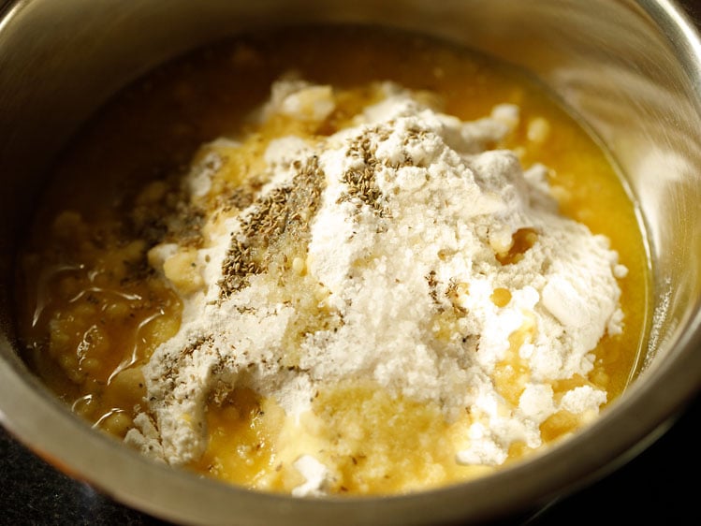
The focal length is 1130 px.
Q1. Do you know how wide the lumpy batter is?
1: 7 cm 2: 4 cm 3: 15 cm 4: 31 cm
A1. 3

Q2. What's the z-distance of the yellow liquid from the camera?
1: 10 cm 2: 31 cm 3: 6 cm 4: 18 cm
A2. 2

Q3. I'd like to know the width of the yellow liquid.
1: 16 cm 2: 9 cm
A3. 1

Q4. Is the flour clump at (380,282) small enough across to fit a 5 cm opening?
1: No 2: Yes
A4. 1

Q5. Tell me the distance between the yellow liquid at (139,191) and the flour clump at (380,282).
1: 8 cm 2: 16 cm 3: 4 cm 4: 2 cm
A5. 1

